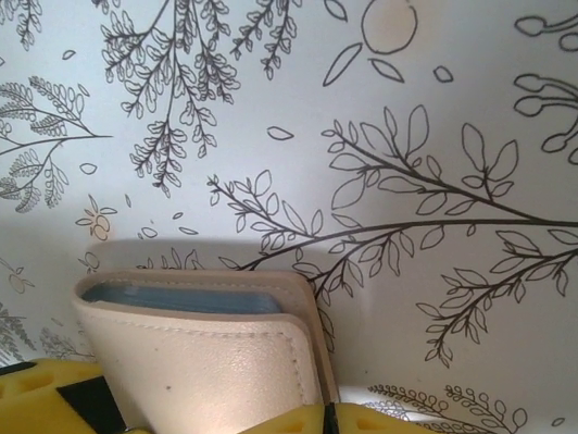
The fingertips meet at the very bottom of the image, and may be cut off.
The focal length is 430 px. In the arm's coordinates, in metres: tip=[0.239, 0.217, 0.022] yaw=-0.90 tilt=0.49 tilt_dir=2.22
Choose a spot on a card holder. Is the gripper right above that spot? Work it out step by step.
Card holder: at (197, 377)
Where the gripper would land: (351, 390)
Error right in the picture ≈ -0.033 m
Error up in the picture ≈ 0.004 m
Picture right, in the arm's axes = (cos(yaw), sin(yaw)) = (cos(-0.90), sin(-0.90)) = (0.622, -0.783)
Picture up, in the arm's axes = (-sin(yaw), cos(yaw)) = (0.783, 0.622)
Move = error right × picture right + error up × picture up = -0.033 × (0.622, -0.783) + 0.004 × (0.783, 0.622) = (-0.017, 0.028) m
Goal = tip + move = (0.239, 0.217) + (-0.017, 0.028) = (0.222, 0.245) m
Length of the move = √((-0.017)² + 0.028²) = 0.033 m
Lined up (within 0.02 m)? 0.033 ≥ 0.02, so no
